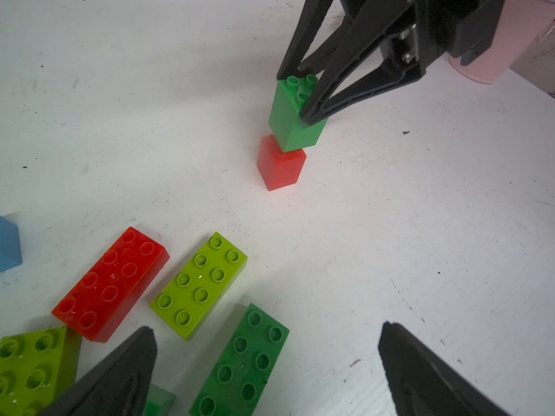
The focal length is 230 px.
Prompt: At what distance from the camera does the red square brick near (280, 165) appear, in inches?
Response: about 8 in

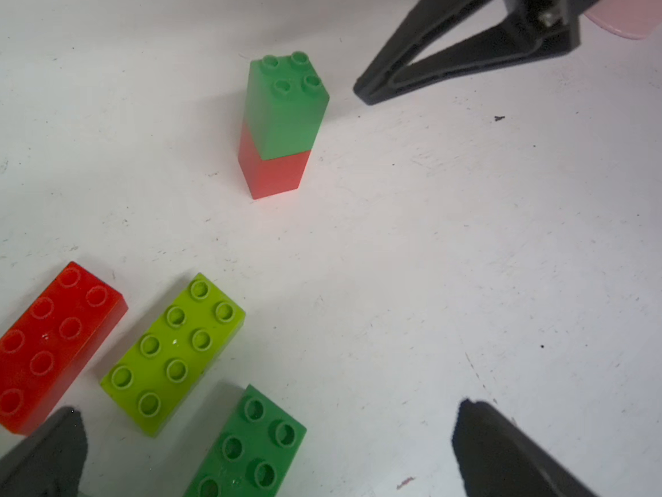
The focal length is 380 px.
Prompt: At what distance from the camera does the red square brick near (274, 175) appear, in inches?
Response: about 9 in

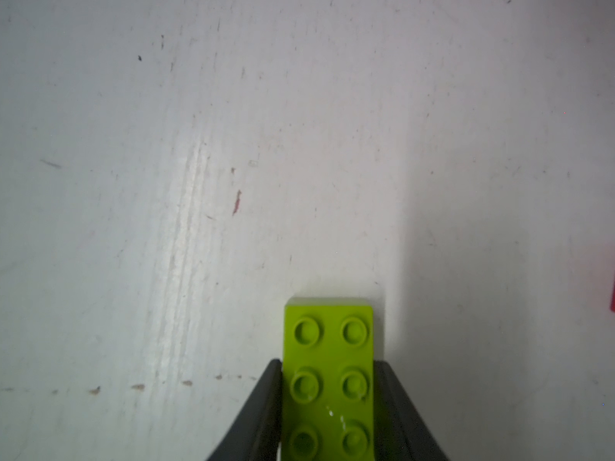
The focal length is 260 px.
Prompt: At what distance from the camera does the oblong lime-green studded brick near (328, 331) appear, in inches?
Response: about 4 in

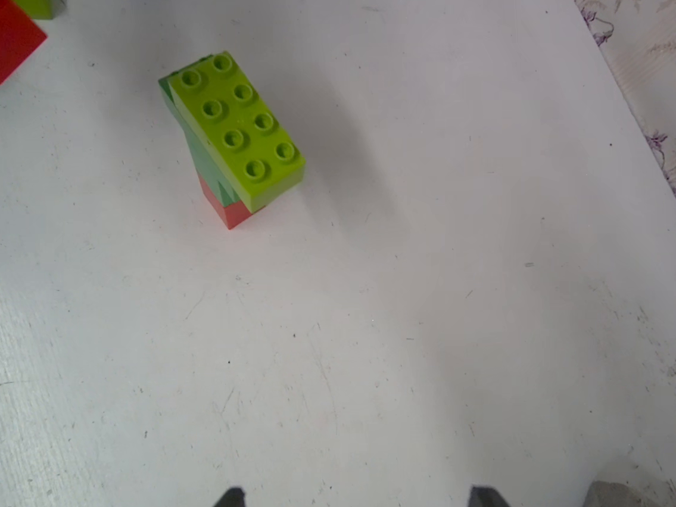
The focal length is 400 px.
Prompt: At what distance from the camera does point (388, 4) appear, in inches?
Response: about 15 in

